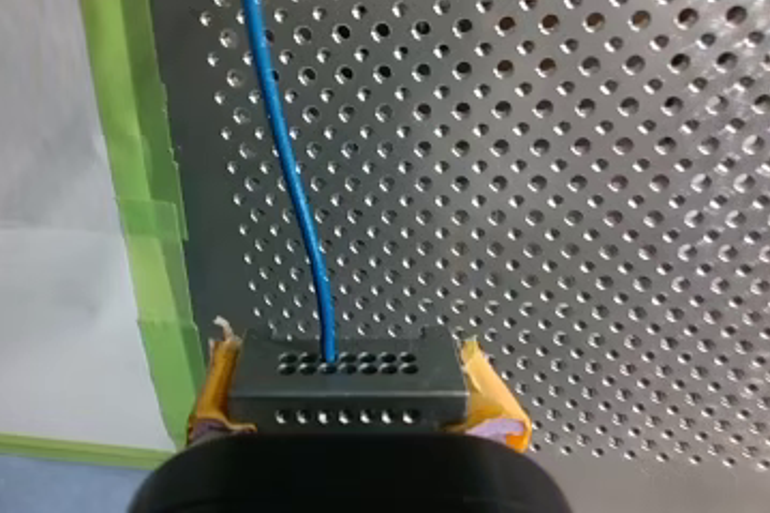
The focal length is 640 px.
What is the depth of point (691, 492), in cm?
43.3
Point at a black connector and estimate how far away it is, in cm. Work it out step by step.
Position in the image: (348, 398)
Opposite edges: (232, 379), (462, 379)
Apparent size = 462 - 232 = 230 px
Actual size: about 4.0 cm
Distance from the camera = focal length * actual size / apparent size = 640 * 4.0 / 230 = 11.1 cm
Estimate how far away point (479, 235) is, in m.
0.371
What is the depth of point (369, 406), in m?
0.111
